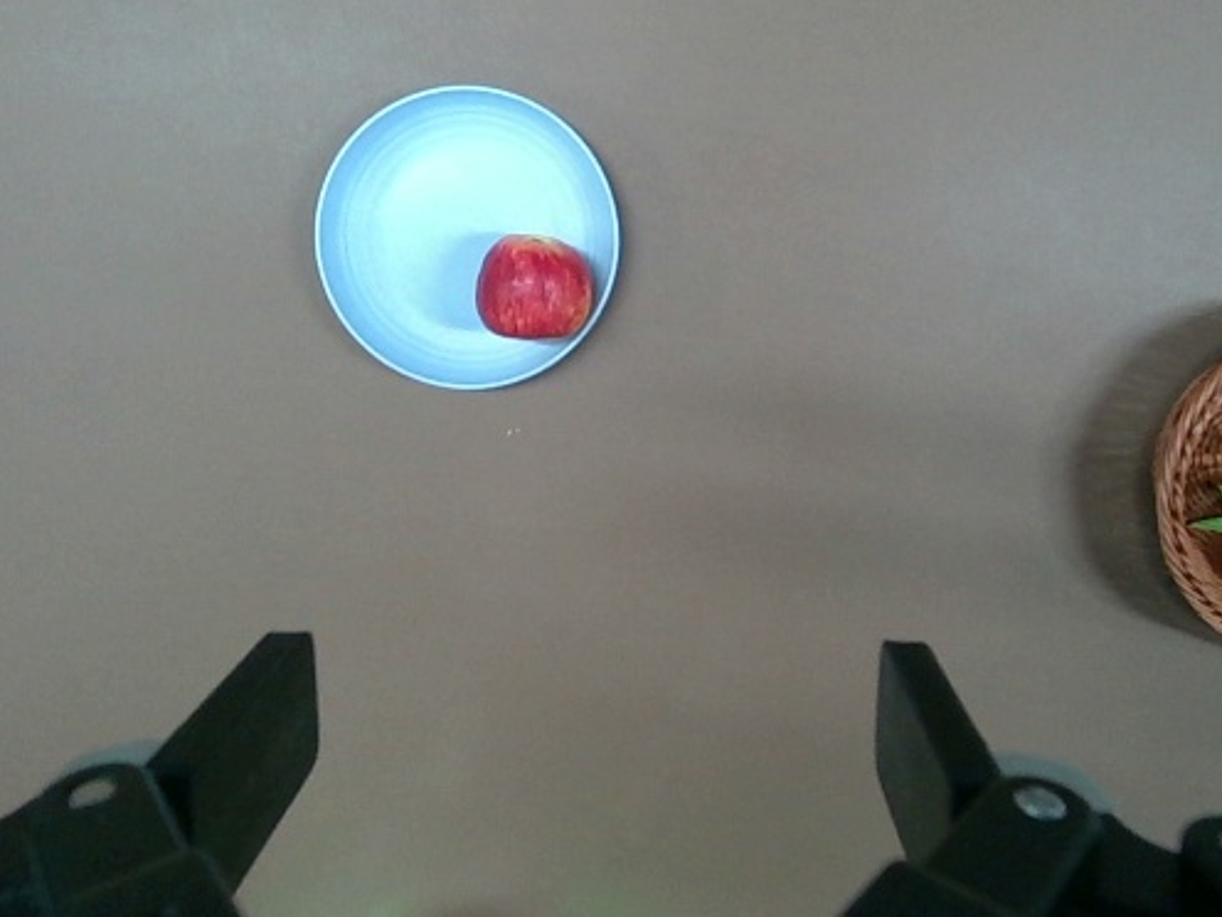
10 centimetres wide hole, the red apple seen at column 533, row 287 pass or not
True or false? True.
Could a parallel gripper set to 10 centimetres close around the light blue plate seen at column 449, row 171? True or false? False.
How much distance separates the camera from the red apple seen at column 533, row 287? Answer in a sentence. The camera is separated from the red apple seen at column 533, row 287 by 58.8 centimetres.
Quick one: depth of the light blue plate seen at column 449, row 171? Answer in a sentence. Relative to the camera, the light blue plate seen at column 449, row 171 sits at a depth of 63.8 centimetres.
